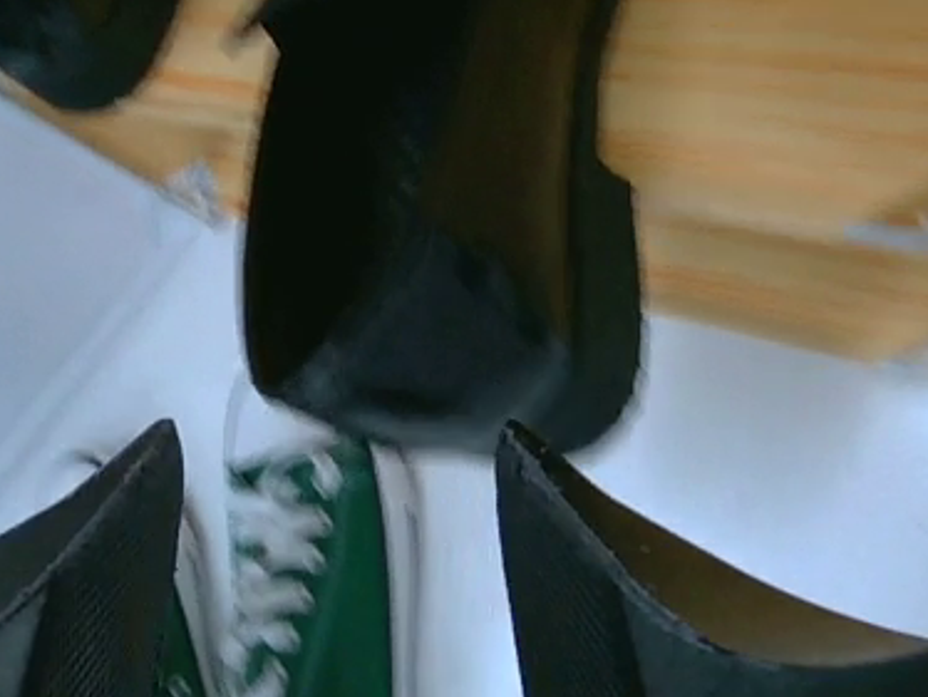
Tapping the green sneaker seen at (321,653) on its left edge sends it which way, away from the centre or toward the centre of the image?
toward the centre
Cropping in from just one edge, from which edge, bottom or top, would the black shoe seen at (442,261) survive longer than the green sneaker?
bottom
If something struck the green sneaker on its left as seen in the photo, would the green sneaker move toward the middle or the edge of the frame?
the middle
